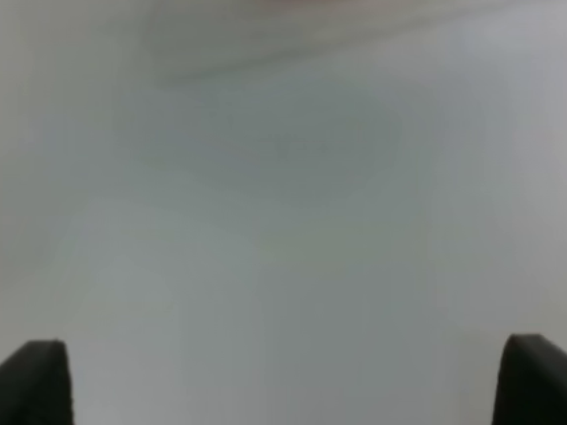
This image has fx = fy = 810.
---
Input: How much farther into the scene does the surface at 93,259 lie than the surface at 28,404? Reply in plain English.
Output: Close to 31.7cm.
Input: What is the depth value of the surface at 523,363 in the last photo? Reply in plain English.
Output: Its depth is about 11.3cm.
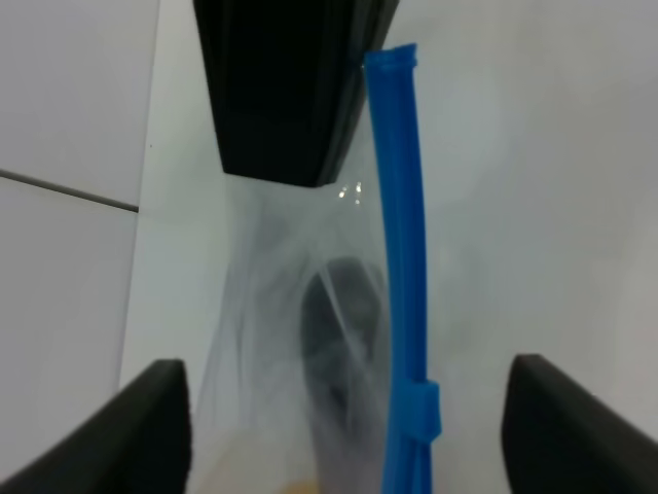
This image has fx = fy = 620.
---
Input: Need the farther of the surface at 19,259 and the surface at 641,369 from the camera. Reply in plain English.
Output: It's the surface at 19,259.
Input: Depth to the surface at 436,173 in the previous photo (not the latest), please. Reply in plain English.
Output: 46.6cm.
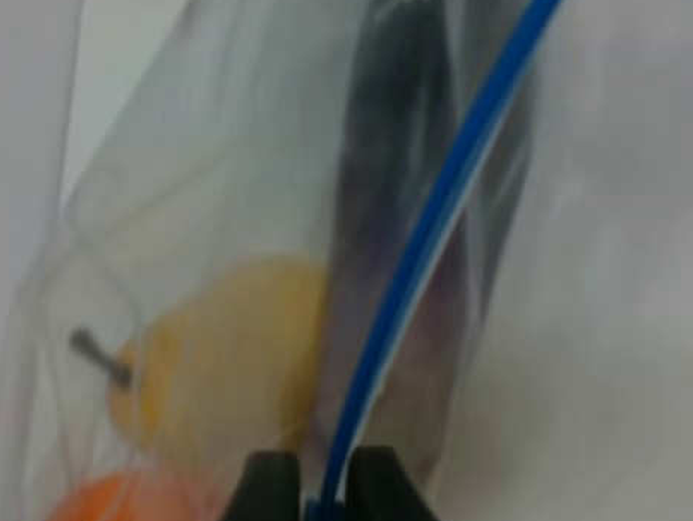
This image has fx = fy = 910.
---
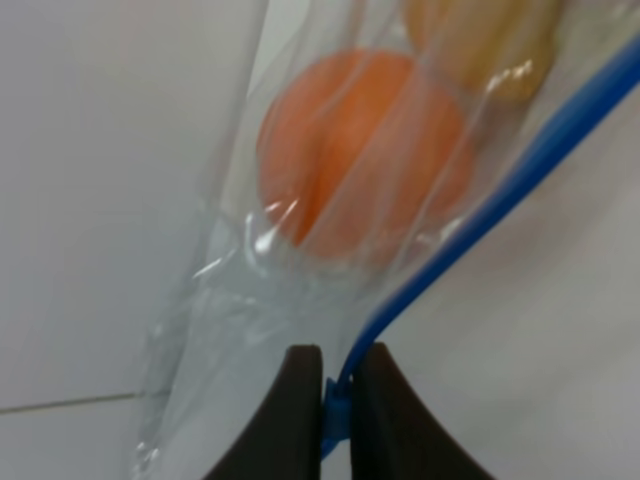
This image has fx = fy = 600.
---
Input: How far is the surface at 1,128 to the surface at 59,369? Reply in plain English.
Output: Around 12.1cm, point to point.
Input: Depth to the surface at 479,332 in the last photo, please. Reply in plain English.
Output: Roughly 17.8cm.
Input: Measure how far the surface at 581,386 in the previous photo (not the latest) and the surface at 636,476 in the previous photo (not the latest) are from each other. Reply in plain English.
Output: 1.9cm or so.
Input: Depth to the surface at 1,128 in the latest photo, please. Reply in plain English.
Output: Roughly 30.1cm from the viewpoint.
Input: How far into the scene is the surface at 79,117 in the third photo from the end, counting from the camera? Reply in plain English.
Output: It's 42.1cm away.
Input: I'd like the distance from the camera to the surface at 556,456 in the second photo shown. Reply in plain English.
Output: The camera is 10.0cm from the surface at 556,456 in the second photo shown.
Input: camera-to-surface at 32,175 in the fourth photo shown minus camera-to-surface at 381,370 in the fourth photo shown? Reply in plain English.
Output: That's about 19.5cm.
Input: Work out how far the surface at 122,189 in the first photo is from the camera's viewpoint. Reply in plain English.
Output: It's 44.7cm away.
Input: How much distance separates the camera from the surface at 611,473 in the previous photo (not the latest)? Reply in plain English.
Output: I'd estimate 17.2cm.
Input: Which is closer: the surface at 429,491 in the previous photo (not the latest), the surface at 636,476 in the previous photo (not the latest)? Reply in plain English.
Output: That's the surface at 636,476 in the previous photo (not the latest).
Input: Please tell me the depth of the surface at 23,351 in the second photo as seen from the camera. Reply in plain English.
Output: 41.6cm or so.
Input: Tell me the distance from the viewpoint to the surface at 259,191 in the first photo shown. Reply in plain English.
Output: About 45.1cm from the camera.
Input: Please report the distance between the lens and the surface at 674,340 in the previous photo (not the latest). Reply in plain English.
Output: Close to 16.5cm.
